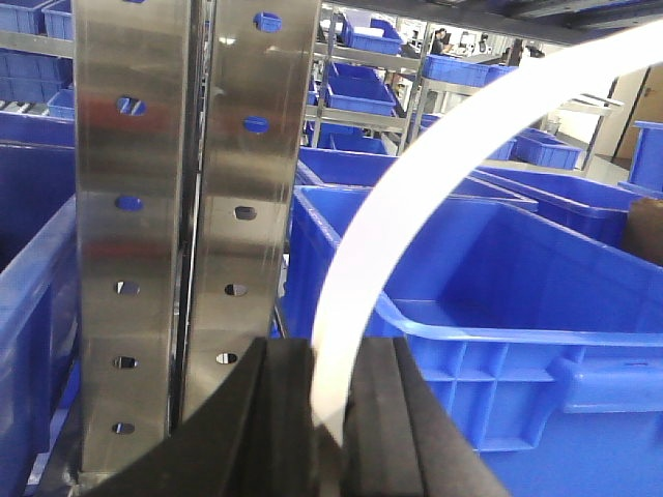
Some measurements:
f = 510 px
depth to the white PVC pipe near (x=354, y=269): 99 millimetres
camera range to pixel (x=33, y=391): 289 millimetres
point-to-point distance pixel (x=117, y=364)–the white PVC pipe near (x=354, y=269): 231 millimetres
